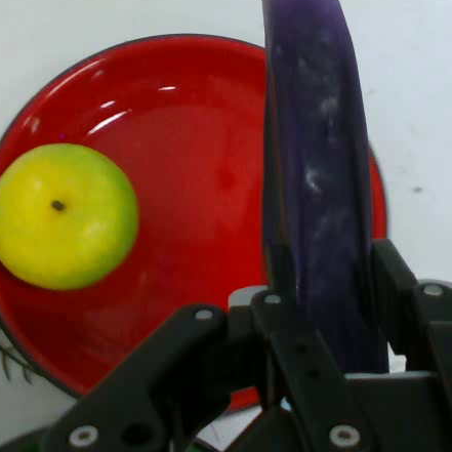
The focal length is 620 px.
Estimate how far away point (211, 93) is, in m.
0.42
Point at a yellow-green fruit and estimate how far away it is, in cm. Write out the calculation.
Position in the image: (62, 216)
Edges: (9, 269), (115, 164)
Span in pixels = sqrt((115 - 9)^2 + (269 - 164)^2) = 149 px
True span ≈ 7.9 cm
Distance = focal length * true span / span in pixels = 620 * 7.9 / 149 = 32.9 cm
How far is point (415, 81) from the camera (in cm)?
44.2
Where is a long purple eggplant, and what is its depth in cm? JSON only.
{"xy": [317, 155], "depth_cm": 19.1}
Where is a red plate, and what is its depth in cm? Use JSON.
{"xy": [179, 103], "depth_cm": 41.8}
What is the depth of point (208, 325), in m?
0.14
